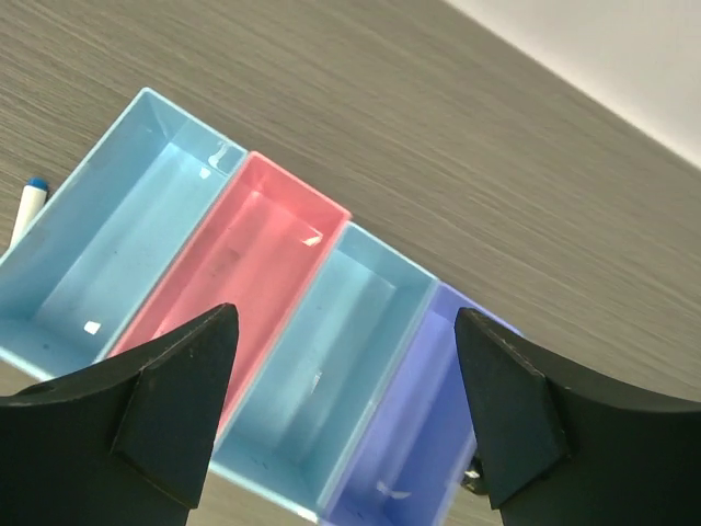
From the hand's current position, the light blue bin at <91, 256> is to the left.
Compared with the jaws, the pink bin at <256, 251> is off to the left.
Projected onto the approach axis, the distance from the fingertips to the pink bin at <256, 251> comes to 137 mm.
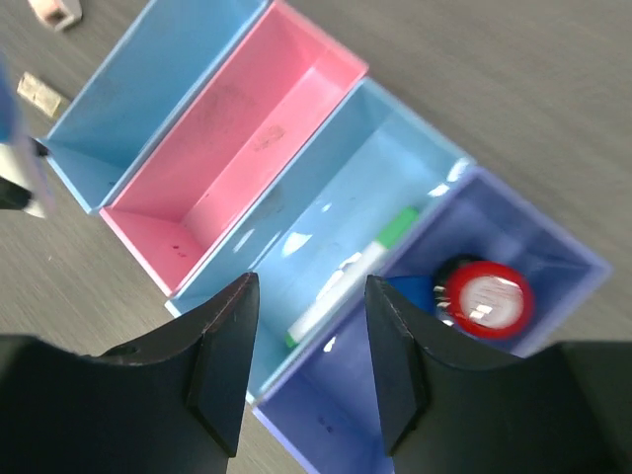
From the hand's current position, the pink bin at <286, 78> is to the left.
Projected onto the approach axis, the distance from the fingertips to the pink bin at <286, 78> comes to 181 mm.
